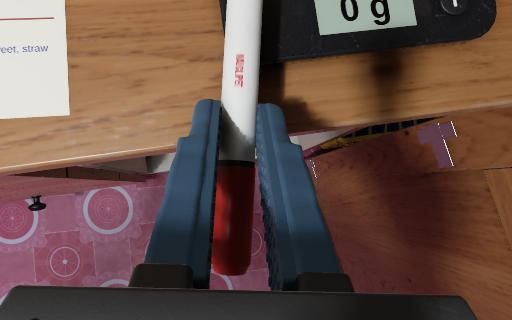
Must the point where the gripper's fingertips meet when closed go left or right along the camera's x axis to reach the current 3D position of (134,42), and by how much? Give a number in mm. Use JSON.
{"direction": "left", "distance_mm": 65}

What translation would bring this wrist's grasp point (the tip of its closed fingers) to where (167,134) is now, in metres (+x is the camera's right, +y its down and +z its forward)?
(-0.044, 0.005, 0.044)

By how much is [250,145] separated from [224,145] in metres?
0.011

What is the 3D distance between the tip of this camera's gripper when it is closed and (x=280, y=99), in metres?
0.060

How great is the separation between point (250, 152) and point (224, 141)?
0.012m

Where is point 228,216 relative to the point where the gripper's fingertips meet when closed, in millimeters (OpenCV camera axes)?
(-4, 44, -15)

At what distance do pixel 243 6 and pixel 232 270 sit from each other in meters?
0.116

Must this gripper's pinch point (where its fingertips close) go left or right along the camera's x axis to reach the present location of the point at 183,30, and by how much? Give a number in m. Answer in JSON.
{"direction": "left", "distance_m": 0.036}

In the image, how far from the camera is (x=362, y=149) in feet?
1.787

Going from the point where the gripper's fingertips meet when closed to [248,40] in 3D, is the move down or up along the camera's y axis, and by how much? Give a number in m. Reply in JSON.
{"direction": "up", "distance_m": 0.034}

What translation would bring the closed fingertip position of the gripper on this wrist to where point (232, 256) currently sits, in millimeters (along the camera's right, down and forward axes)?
(-2, 61, -17)

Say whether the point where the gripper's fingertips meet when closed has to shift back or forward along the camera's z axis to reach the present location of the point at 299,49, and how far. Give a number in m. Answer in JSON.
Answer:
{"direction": "forward", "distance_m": 0.038}

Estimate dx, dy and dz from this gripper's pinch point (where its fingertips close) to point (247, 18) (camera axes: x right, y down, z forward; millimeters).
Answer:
(4, -44, -7)

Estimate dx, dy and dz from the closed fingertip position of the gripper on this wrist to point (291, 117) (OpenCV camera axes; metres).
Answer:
(0.030, -0.007, 0.053)

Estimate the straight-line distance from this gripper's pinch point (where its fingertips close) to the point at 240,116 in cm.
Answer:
1.1

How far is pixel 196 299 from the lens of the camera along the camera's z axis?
60mm

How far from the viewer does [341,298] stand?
63 mm

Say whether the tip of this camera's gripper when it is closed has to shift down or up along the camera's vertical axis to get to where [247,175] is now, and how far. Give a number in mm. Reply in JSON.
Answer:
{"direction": "down", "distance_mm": 27}

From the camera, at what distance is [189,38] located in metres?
0.217

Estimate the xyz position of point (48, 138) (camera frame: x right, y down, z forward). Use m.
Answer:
(-0.119, -0.012, 0.205)
